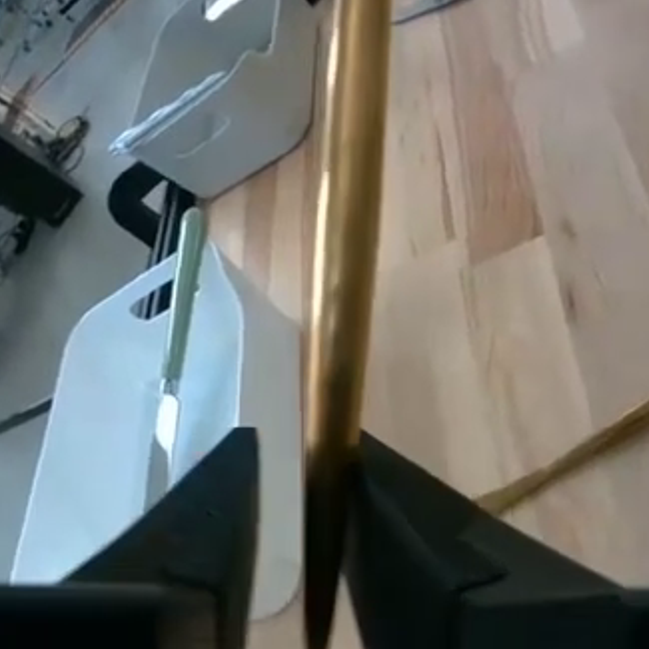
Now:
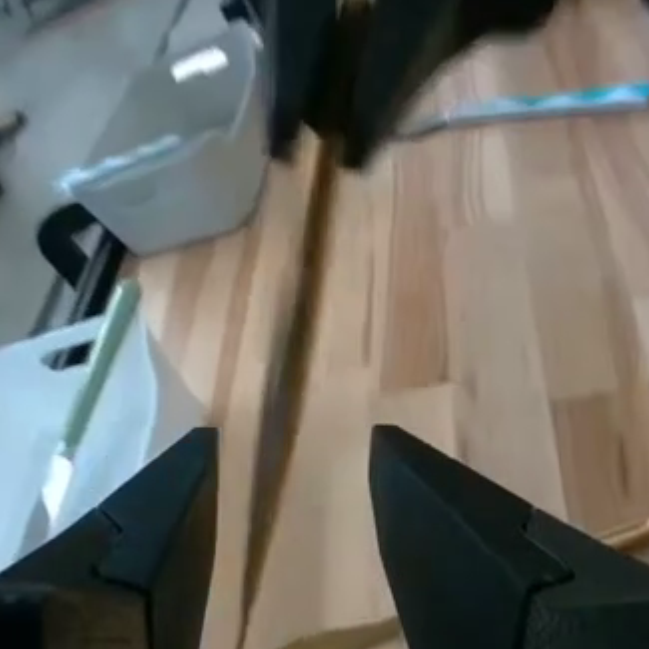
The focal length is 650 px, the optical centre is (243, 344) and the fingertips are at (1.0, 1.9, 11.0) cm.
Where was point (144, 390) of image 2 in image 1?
[232, 315]
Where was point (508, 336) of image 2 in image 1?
[600, 168]
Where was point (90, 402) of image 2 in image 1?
[182, 335]
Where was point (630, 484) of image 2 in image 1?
out of view
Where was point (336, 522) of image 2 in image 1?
[446, 390]
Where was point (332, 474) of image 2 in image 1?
[431, 350]
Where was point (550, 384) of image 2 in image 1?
out of view
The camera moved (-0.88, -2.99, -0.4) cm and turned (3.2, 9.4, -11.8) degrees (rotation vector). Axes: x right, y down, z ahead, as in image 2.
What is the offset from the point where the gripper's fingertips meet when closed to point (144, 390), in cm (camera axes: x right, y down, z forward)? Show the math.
Match in image 1: (232, 315)
Lens distortion: small
Corrected for the turn = (232, 315) rotated by (-3.2, -9.4, 11.8) degrees = (127, 338)
Disparity in y = 338 - 390 = -52 px
Pixels from centre = 338 - 344 = -6 px
Depth = (focal length * move down - pixels from centre * move ahead) / disparity = (650 * (-2.99) - (-6) * (-0.4)) / (-52) = (-1943.5 - 2.4) / (-52) = -1945.9 / (-52) = 37.4 cm
Right of the camera = (x - centre x) * depth / focal length = (144 - 243) * 37.4 / 650 = -5.7 cm
Down from the camera = (y - centre y) * depth / focal length = (390 - 344) * 37.4 / 650 = 2.6 cm
From the fingertips = (right, down, depth) - fingertips = (-5.7, 2.6, 37.4) - (1.0, 1.9, 11.0) = (-6.7, 0.7, 26.4) cm
Would closing now pinch that exact spot? no
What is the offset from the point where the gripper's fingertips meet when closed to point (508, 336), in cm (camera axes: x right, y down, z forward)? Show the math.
Match in image 1: (600, 168)
Lens distortion: small
Corrected for the turn = (600, 168) rotated by (-3.2, -9.4, 11.8) degrees = (491, 277)
Disparity in y = 277 - 336 = -59 px
Pixels from centre = 277 - 344 = -67 px
Depth = (focal length * move down - pixels from centre * move ahead) / disparity = (650 * (-2.99) - (-67) * (-0.4)) / (-59) = (-1943.5 - 26.8) / (-59) = -1970.3 / (-59) = 33.4 cm
Right of the camera = (x - centre x) * depth / focal length = (508 - 243) * 33.4 / 650 = 13.6 cm
Down from the camera = (y - centre y) * depth / focal length = (336 - 344) * 33.4 / 650 = -0.4 cm
From the fingertips = (right, down, depth) - fingertips = (13.6, -0.4, 33.4) - (1.0, 1.9, 11.0) = (12.6, -2.3, 22.4) cm
Would closing now pinch that exact spot? no
